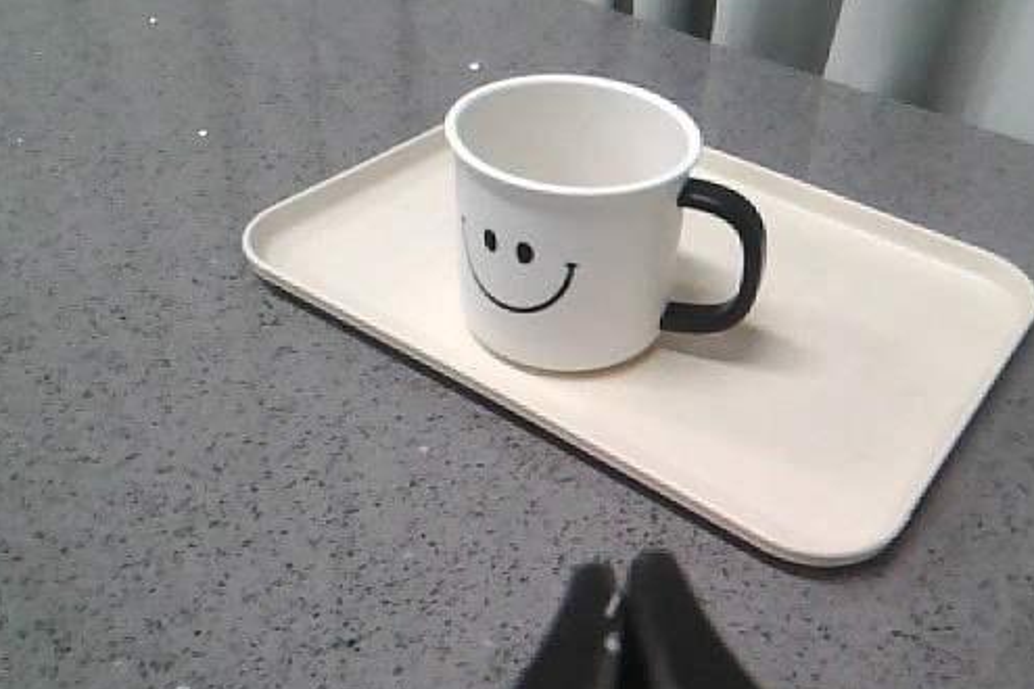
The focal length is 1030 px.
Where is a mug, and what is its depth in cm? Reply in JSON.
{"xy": [573, 165], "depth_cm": 43.0}
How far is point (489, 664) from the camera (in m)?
0.304
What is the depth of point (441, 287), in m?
0.445
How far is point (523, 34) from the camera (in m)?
0.675
